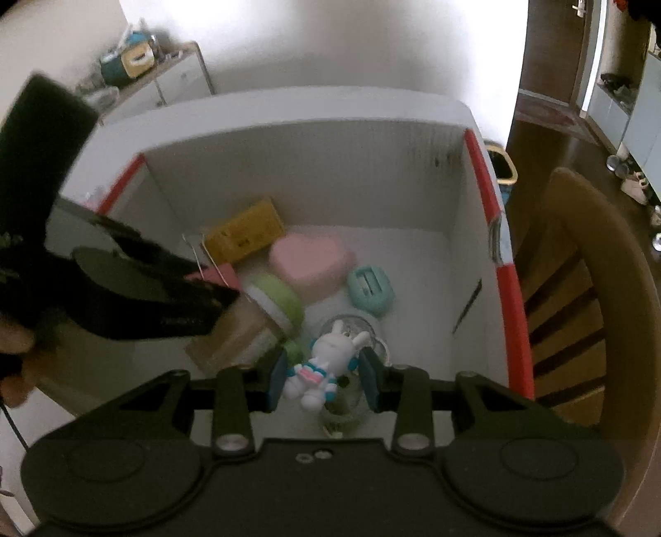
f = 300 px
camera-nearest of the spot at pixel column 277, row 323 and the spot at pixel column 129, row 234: spot at pixel column 129, row 234
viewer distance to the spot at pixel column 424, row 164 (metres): 0.193
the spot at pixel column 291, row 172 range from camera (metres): 0.220
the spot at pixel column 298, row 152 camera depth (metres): 0.205
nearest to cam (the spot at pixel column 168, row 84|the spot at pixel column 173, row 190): spot at pixel column 173, row 190
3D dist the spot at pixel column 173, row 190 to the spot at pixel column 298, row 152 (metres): 0.124
